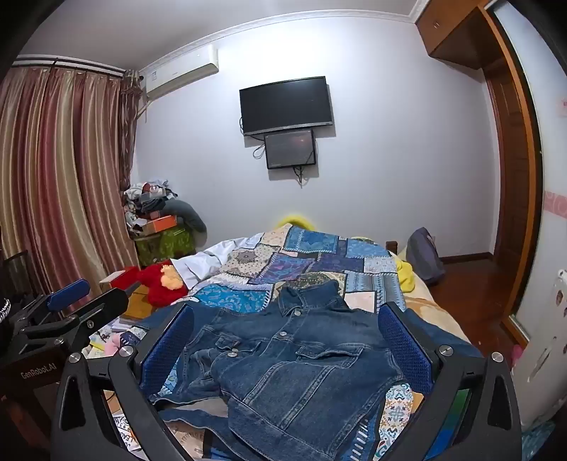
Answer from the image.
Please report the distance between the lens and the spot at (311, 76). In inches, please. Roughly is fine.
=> 58 inches
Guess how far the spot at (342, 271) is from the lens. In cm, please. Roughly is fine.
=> 74 centimeters
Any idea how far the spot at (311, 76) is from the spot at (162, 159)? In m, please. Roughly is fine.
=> 1.67 meters
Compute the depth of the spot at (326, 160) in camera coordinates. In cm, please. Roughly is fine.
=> 170 centimeters
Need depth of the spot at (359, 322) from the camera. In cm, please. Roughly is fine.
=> 48 centimeters
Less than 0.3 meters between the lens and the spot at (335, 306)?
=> no
